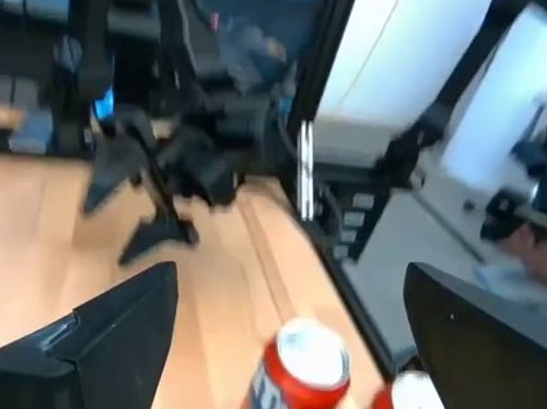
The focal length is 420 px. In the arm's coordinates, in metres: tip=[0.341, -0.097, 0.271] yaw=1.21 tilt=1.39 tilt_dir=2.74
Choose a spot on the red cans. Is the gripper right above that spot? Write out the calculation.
Red cans: pixel (296, 380)
Going straight down, the gripper lands: below the picture
Offset right in the picture ~ 0.062 m
Offset up in the picture ~ 0.098 m
Picture right, in the arm's axes = (cos(yaw), sin(yaw)) = (cos(1.21), sin(1.21)) = (0.353, 0.936)
Picture up, in the arm's axes = (-sin(yaw), cos(yaw)) = (-0.936, 0.353)
Move = offset right * picture right + offset up * picture up = 0.062 * (0.353, 0.936) + 0.098 * (-0.936, 0.353) = (-0.070, 0.093) m
New position = tip + move = (0.341, -0.097) + (-0.070, 0.093) = (0.271, -0.004) m
Distance to move = sqrt((-0.070)**2 + 0.093**2) = 0.116 m
Lined up (within 0.02 m)? 0.116 >= 0.02, so no
